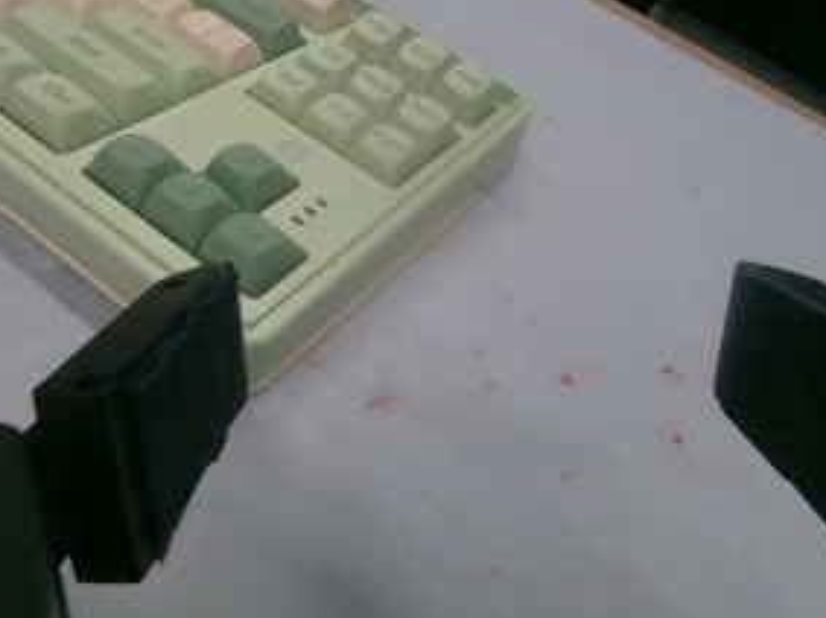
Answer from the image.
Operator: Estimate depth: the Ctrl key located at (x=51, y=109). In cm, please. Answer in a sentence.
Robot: The camera sees the Ctrl key located at (x=51, y=109) at a depth of 15.8 cm.
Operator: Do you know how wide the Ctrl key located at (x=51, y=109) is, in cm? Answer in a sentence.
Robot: Measured across, the Ctrl key located at (x=51, y=109) comes to 2.2 cm.
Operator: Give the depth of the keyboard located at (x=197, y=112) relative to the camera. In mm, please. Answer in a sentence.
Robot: The distance from the camera to the keyboard located at (x=197, y=112) is 182 mm.
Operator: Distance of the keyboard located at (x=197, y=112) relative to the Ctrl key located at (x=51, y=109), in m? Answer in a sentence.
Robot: From the Ctrl key located at (x=51, y=109) to the keyboard located at (x=197, y=112) it is 0.037 m.
